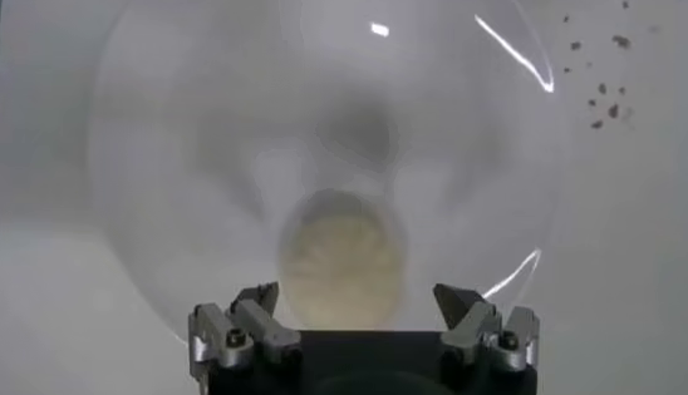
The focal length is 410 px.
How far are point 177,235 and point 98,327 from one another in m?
0.080

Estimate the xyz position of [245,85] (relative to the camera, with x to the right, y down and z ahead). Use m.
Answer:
(-0.067, -0.076, 0.276)

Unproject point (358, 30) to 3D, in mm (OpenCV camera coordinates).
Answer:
(10, -117, 287)

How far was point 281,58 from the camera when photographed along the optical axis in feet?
0.919

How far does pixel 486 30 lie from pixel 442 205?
13.1 cm

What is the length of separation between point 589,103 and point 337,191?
0.215 m

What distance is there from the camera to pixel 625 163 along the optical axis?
33.4 centimetres

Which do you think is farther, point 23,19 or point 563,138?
point 563,138

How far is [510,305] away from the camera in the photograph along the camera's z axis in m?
0.315

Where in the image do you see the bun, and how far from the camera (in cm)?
(343, 256), 29.1 cm

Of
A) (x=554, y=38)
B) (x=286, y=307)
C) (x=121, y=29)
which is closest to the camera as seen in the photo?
(x=121, y=29)

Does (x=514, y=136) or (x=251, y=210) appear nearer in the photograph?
(x=251, y=210)

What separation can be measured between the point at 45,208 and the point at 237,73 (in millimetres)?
152

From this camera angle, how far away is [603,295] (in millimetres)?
333

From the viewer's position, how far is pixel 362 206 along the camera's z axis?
294mm

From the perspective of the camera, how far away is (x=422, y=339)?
0.163m

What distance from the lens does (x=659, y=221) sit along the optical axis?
1.117 ft

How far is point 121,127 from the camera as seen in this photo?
25.1 centimetres
